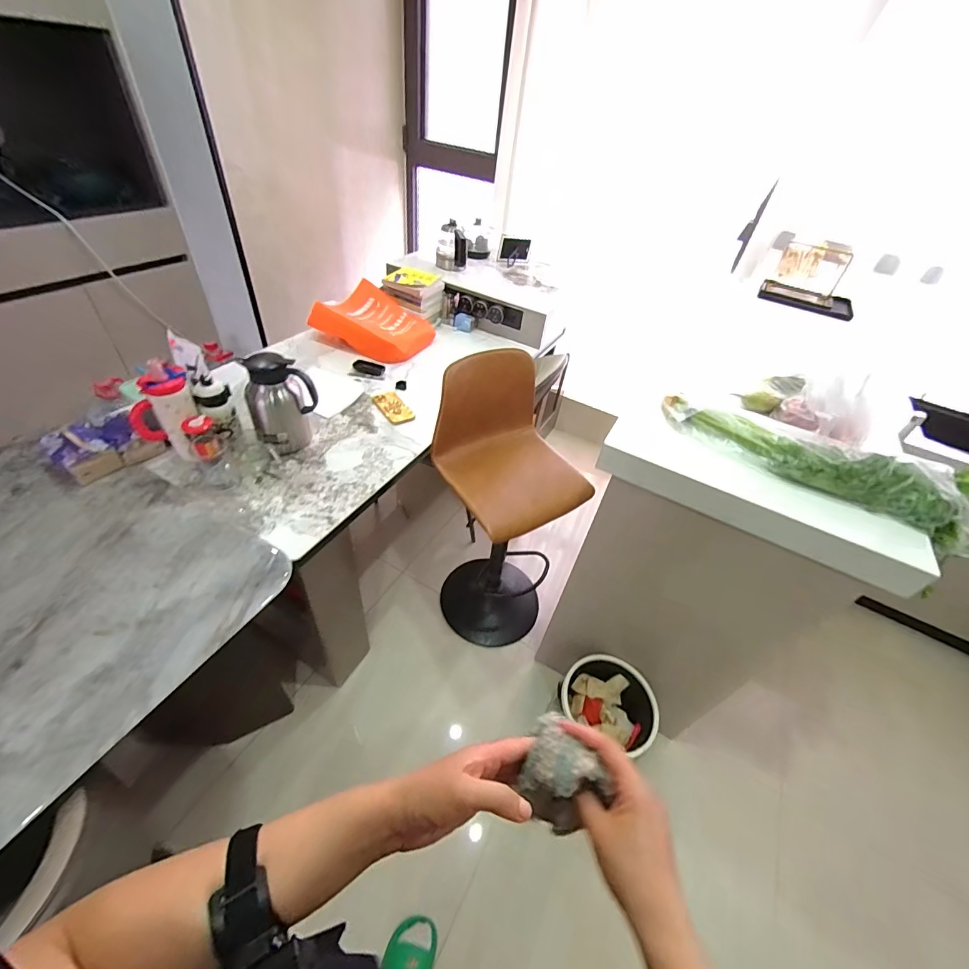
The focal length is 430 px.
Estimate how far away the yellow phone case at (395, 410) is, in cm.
134.6
